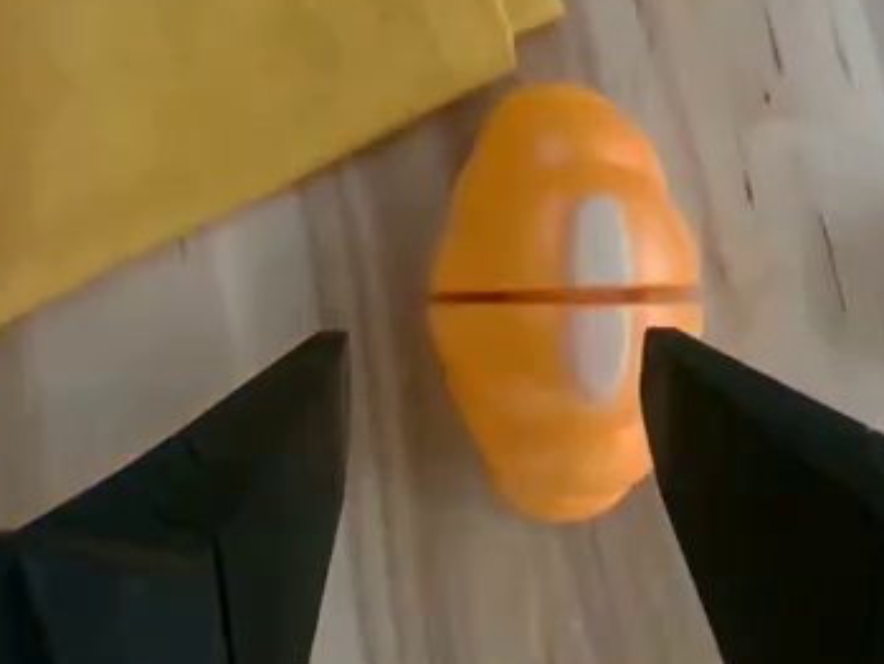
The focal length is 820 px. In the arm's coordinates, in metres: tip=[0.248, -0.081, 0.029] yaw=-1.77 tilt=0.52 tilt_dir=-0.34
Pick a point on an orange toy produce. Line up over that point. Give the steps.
Orange toy produce: at (568, 262)
Spot straight below the gripper: (492, 360)
Offset right in the picture ~ 0.010 m
Offset up in the picture ~ 0.014 m
Picture right, in the arm's axes = (cos(yaw), sin(yaw)) = (cos(-1.77), sin(-1.77)) = (-0.198, -0.980)
Picture up, in the arm's axes = (-sin(yaw), cos(yaw)) = (0.980, -0.198)
Move = offset right * picture right + offset up * picture up = 0.010 * (-0.198, -0.980) + 0.014 * (0.980, -0.198) = (0.012, -0.013) m
Target = tip + move = (0.248, -0.081) + (0.012, -0.013) = (0.260, -0.094) m
Distance to move = sqrt(0.012**2 + (-0.013)**2) = 0.018 m
Lined up to begin with (within 0.02 m)? 0.018 < 0.02, so yes
